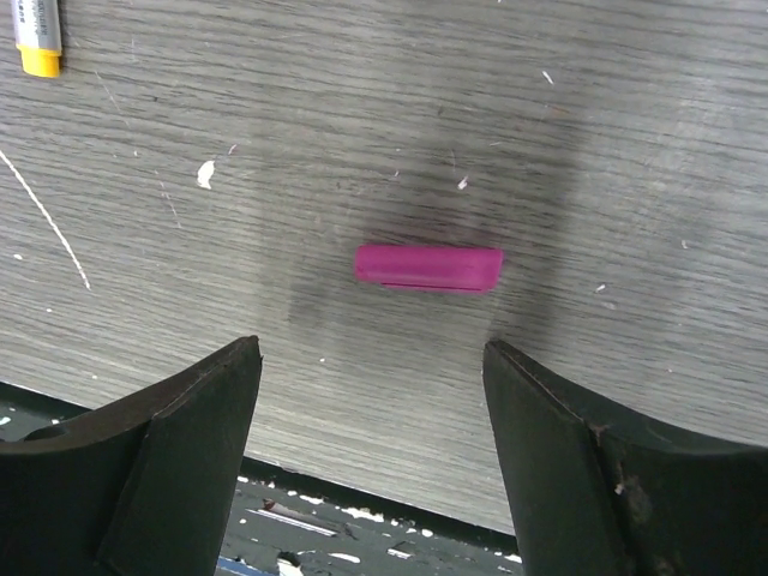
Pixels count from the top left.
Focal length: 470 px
Pick the item nearer the photo's right edge: the yellow cap at pixel (x=39, y=63) or the magenta cap at pixel (x=465, y=270)?
Answer:
the magenta cap
If you nudge a selection box from the yellow cap at pixel (x=39, y=63) to the magenta cap at pixel (x=465, y=270) on this image using arrow keys, do you press left or right?
Answer:
right
